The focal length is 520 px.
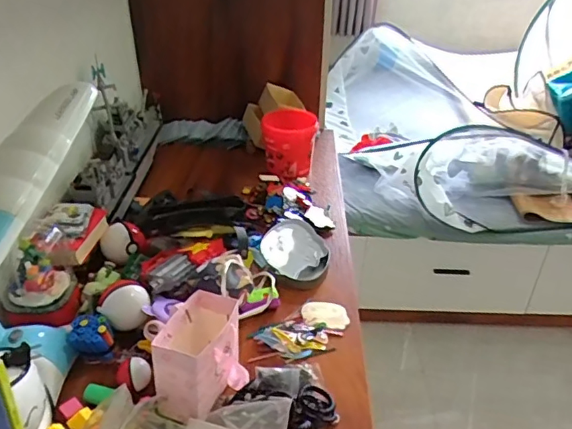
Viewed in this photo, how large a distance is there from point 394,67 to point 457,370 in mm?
1430

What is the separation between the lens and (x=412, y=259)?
1740 mm

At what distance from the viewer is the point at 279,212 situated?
107.5 centimetres

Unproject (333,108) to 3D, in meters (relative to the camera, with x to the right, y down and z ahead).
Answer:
(0.221, -0.490, 2.375)

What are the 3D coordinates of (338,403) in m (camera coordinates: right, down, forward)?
(0.071, 0.254, 0.692)

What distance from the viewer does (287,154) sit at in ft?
4.021

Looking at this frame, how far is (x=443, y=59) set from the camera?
2196 millimetres

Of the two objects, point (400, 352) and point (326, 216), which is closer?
point (326, 216)

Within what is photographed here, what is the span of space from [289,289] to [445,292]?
109.0 centimetres

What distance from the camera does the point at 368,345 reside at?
72.93 inches

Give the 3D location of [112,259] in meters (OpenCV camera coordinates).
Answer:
(-0.300, 0.077, 0.892)

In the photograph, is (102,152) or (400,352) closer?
(102,152)

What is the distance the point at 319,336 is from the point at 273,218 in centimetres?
33.3

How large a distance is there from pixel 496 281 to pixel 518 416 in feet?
2.323

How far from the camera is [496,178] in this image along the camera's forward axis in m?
1.710

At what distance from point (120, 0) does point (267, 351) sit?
980 millimetres

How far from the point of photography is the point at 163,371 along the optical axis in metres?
0.632

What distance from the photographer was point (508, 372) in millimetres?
1867

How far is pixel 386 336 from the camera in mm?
1863

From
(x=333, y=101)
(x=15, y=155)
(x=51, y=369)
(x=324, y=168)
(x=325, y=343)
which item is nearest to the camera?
(x=15, y=155)

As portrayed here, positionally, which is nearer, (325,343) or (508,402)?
(325,343)

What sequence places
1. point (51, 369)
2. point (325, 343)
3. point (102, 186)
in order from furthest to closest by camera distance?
point (102, 186) > point (325, 343) > point (51, 369)
